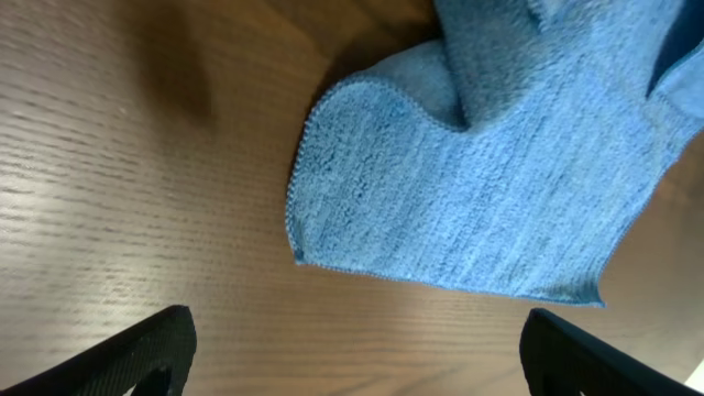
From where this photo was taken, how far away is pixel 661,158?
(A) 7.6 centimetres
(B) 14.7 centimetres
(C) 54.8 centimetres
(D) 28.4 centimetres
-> D
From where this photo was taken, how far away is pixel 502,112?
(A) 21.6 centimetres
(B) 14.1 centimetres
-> B
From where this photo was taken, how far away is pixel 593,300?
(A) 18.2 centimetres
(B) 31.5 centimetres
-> B
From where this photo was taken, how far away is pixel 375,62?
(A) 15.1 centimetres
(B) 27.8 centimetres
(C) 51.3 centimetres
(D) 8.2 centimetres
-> A
